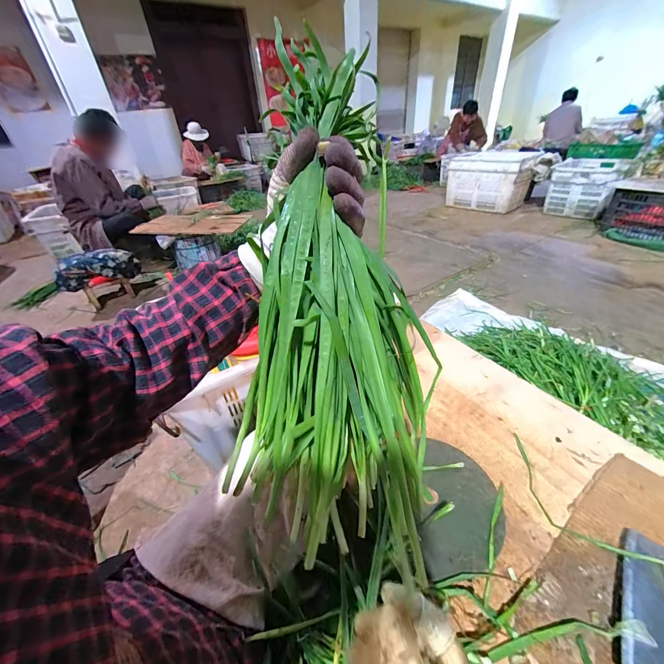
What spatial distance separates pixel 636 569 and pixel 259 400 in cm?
50.7

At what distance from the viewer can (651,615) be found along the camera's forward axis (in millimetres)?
331

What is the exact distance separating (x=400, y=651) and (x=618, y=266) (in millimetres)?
1947

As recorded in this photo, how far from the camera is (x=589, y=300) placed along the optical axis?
48.48 inches

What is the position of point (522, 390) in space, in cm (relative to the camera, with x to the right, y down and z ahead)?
(40.6, 12.3, 62.4)

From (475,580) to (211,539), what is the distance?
34.1 centimetres

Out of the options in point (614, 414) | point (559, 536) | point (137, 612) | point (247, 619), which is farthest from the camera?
point (614, 414)

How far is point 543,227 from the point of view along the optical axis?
1.914 metres

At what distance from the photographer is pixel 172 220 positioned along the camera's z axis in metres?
1.627

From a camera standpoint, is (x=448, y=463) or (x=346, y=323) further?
(x=448, y=463)

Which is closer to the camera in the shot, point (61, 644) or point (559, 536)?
point (61, 644)

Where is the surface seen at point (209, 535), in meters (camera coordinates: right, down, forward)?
(-0.151, 0.250, 0.360)

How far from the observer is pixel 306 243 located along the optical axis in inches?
9.50

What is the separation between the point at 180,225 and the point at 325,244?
1.614 metres

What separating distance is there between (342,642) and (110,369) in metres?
0.410

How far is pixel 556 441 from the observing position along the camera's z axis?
1.726 feet

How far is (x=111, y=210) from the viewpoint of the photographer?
5.683 ft

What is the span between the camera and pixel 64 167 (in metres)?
1.639

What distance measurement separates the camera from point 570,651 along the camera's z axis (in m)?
0.323

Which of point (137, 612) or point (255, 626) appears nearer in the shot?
point (137, 612)

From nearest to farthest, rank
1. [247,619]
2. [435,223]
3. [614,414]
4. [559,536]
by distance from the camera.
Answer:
[247,619]
[559,536]
[614,414]
[435,223]

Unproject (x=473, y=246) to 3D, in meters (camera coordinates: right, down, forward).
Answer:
(0.878, -0.530, 1.825)

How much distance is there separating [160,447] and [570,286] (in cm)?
173.7
